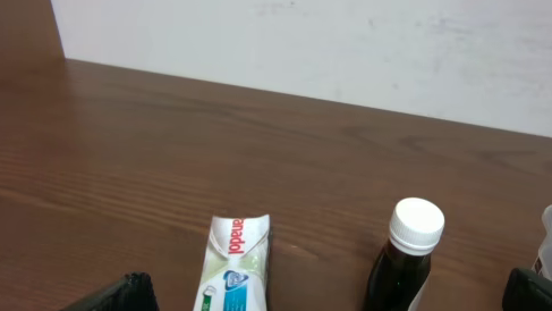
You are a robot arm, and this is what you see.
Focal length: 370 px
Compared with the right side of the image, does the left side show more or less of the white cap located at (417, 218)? less
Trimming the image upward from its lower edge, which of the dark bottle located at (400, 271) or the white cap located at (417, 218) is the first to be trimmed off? the dark bottle
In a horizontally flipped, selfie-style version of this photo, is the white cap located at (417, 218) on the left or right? left
